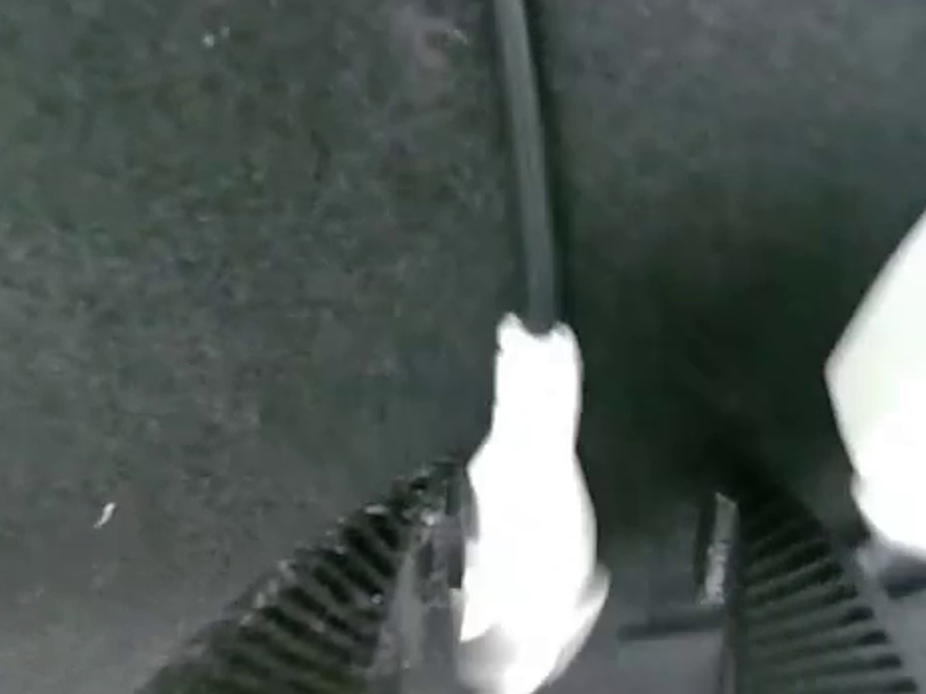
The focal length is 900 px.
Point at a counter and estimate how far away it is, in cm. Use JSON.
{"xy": [152, 202], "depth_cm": 9.6}
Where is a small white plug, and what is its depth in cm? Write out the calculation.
Position in the image: (525, 503)
Edge pixels: (467, 518), (595, 518)
Size in pixels = 595 - 467 = 128 px
Actual size ≈ 1.8 cm
Depth = focal length × actual size / size in pixels = 900 × 1.8 / 128 = 12.7 cm
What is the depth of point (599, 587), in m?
0.136
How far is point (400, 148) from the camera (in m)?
0.092
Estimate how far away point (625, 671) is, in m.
0.151
